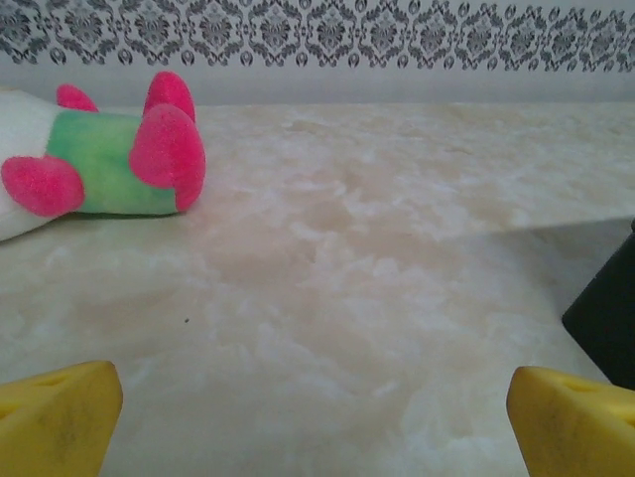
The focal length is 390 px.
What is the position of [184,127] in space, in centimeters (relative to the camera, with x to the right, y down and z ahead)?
(-6.9, -6.2, 21.1)

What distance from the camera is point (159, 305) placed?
0.217m

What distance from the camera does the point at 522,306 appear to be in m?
0.238

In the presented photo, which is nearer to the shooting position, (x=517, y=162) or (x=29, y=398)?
(x=29, y=398)

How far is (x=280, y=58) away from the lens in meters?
0.417

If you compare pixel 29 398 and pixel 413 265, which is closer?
pixel 29 398

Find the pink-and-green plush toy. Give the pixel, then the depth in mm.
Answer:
[120, 149], 223 mm

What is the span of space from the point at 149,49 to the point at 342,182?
241 mm

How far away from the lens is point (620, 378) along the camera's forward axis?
0.652ft

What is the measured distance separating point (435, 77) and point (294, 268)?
1.141ft

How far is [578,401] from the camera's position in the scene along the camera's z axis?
2.83 inches

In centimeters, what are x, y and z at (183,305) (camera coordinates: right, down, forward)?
(-7.2, 3.6, 21.8)

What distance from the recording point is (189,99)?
0.892 ft

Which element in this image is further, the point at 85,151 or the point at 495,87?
the point at 495,87

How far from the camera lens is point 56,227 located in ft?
0.840

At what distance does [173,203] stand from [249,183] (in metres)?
0.080

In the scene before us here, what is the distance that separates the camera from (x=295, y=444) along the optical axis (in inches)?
6.60

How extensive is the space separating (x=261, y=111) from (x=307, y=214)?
178mm
